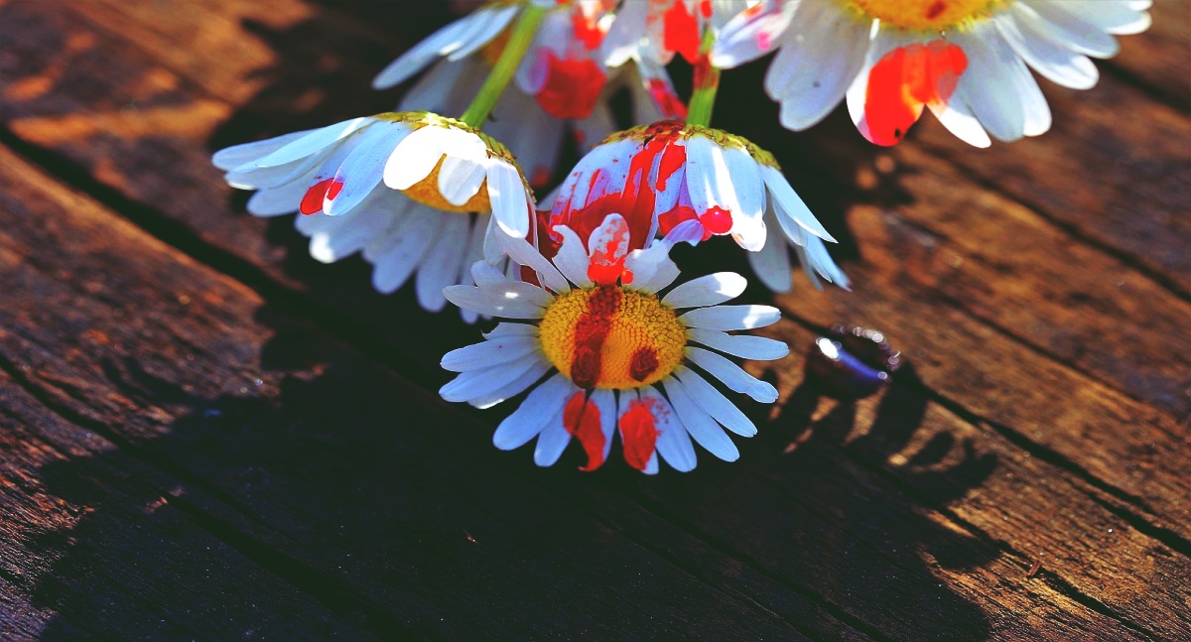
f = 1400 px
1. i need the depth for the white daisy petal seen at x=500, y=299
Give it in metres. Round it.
About 0.16 metres.
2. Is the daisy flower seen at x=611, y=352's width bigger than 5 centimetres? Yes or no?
No.
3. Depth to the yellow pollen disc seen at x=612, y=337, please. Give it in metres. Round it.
About 0.16 metres.
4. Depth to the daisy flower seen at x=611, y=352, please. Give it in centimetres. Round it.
About 16 centimetres.
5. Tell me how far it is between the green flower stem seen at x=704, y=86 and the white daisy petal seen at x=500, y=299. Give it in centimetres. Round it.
About 4 centimetres.
